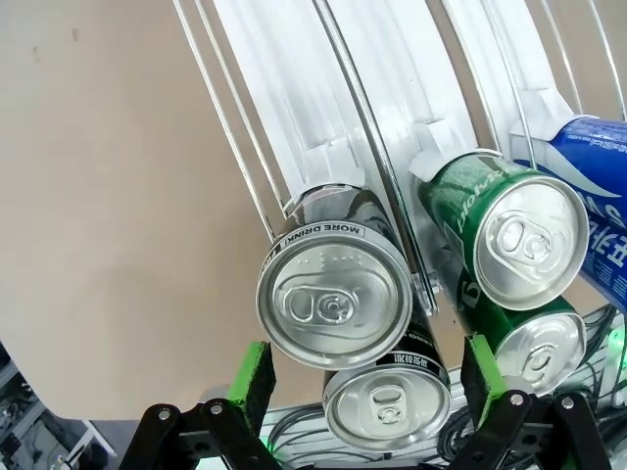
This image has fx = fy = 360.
**How far back from the lens is pixel 86,122 in cm? No need to be exact.**
About 25 cm.

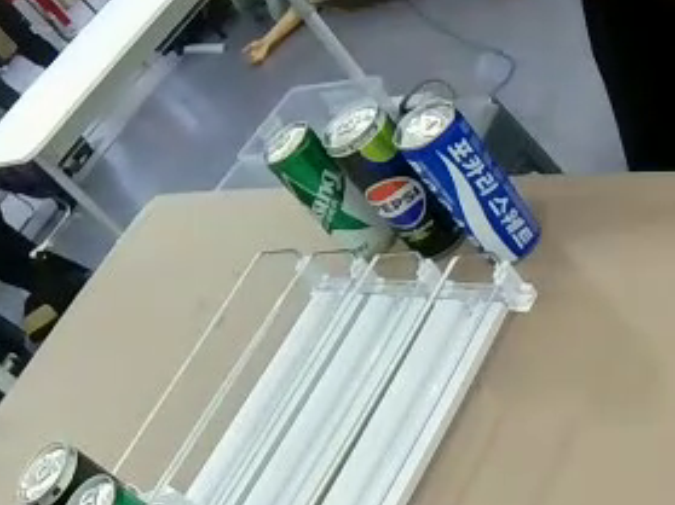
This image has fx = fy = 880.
**How far back from the lens is pixel 453,175 in cm? No need to be exact.**
About 62 cm.

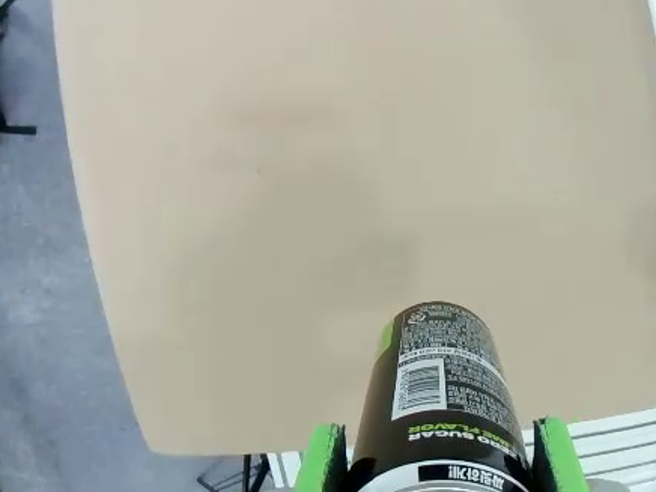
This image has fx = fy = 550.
**How far back from the lens is pixel 510,285 in cm? No need to be exact.**
About 41 cm.

